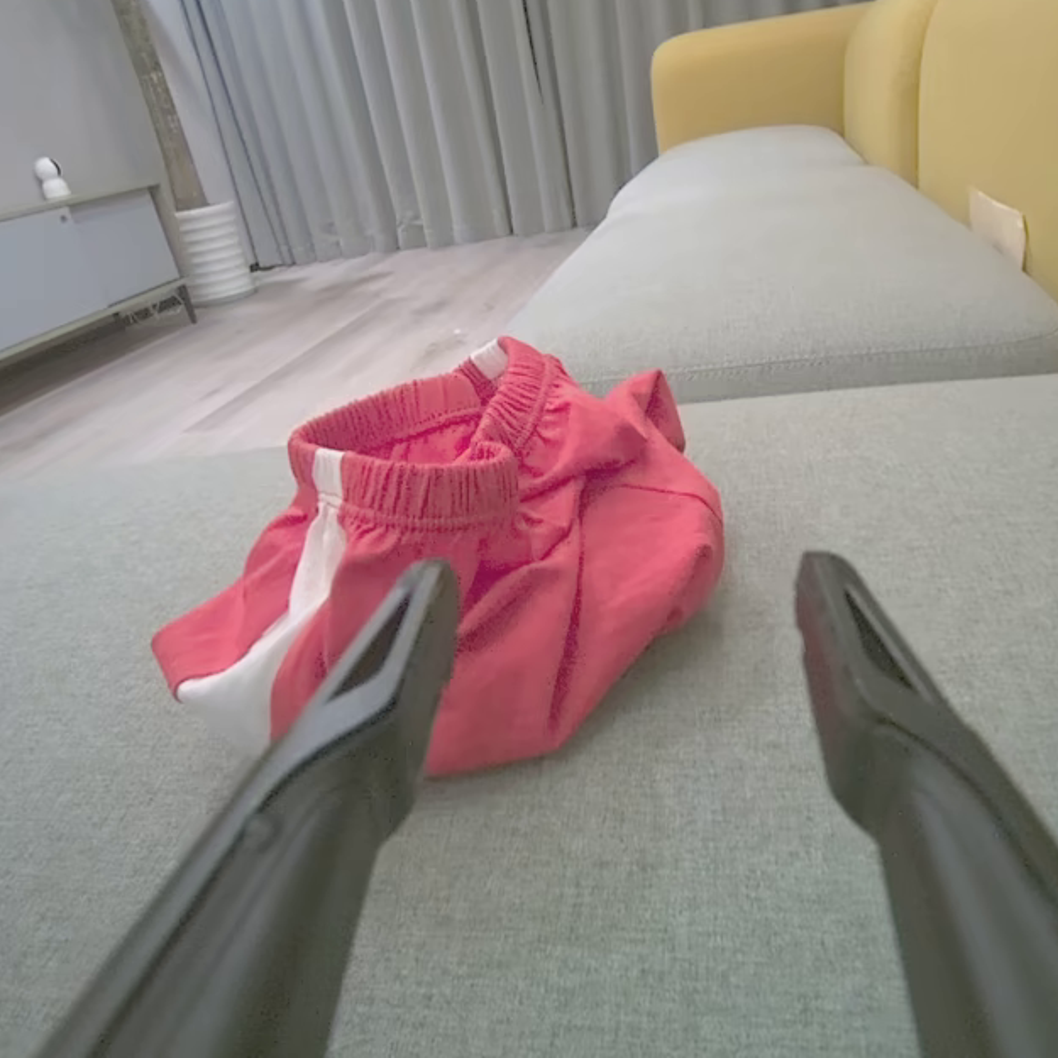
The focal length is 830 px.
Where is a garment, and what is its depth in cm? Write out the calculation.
Location: (512, 476)
Endpoints: (175, 695), (697, 471)
Span in pixels = sqrt((697 - 175)^2 + (695 - 471)^2) = 568 px
True span ≈ 18.0 cm
Distance from the camera = focal length * true span / span in pixels = 830 * 18.0 / 568 = 26.3 cm
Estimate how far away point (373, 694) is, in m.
0.08
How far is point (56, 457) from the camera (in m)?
1.91
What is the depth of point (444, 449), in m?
0.28
